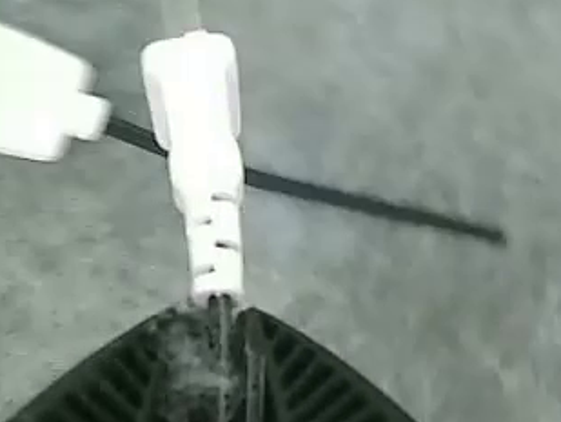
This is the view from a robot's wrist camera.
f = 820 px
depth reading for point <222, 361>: 121 mm
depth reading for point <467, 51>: 247 mm
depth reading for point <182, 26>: 222 mm
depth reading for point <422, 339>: 273 mm
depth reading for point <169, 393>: 116 mm
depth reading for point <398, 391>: 277 mm
